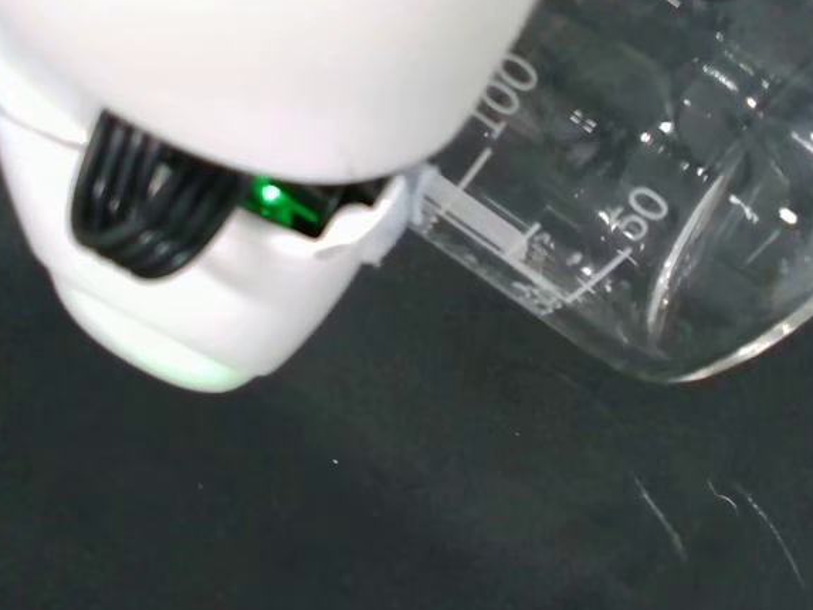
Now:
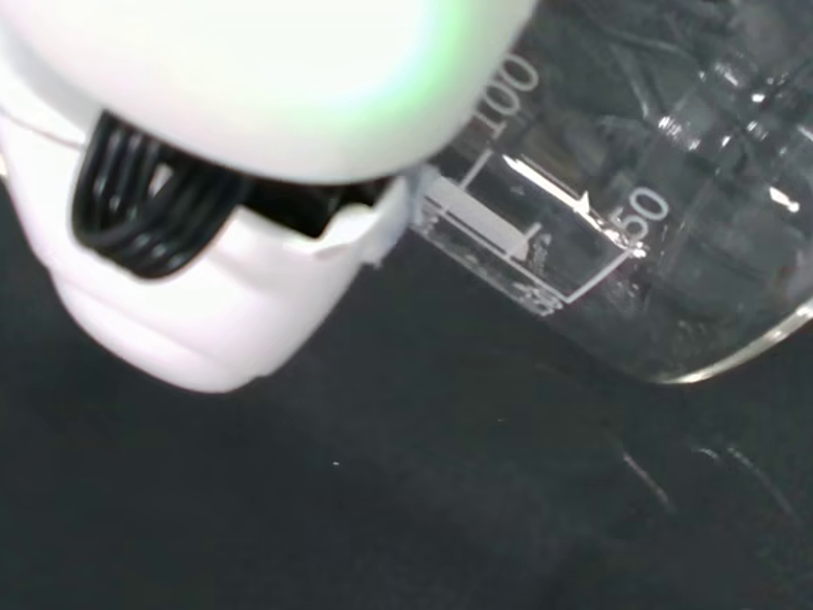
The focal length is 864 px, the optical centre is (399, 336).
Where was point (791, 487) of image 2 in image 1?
[802, 547]
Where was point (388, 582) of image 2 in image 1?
[378, 604]
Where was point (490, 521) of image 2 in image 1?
[496, 547]
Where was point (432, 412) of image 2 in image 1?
[446, 416]
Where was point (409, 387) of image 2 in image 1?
[425, 385]
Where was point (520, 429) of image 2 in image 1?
[538, 448]
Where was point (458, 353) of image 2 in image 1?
[483, 354]
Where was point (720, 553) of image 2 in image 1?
out of view
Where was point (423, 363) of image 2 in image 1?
[443, 360]
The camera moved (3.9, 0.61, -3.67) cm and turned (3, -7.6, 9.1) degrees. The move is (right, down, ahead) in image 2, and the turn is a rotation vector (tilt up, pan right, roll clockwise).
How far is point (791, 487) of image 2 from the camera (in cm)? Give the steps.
Same point in image 1: (802, 547)
Lens distortion: small
Corrected for the turn = (802, 547) rotated by (-3, 7.6, -9.1) degrees = (994, 532)
Shift in x = 994 - 791 = 203 px
Pixels from centre = 994 - 399 = 595 px
Depth = (focal length × move right - pixels from centre × move ahead) / shift = (864 × 3.9 - 595 × (-3.67)) / 203 = (3369.6 - (-2183.65)) / 203 = 5553.25 / 203 = 27.4 cm
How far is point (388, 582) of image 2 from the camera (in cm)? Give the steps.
Same point in image 1: (378, 604)
Lens distortion: small
Corrected for the turn = (378, 604) rotated by (-3, 7.6, -9.1) degrees = (541, 648)
Shift in x = 541 - 388 = 153 px
Pixels from centre = 541 - 399 = 142 px
Depth = (focal length × move right - pixels from centre × move ahead) / shift = (864 × 3.9 - 142 × (-3.67)) / 153 = (3369.6 - (-521.14)) / 153 = 3890.74 / 153 = 25.4 cm
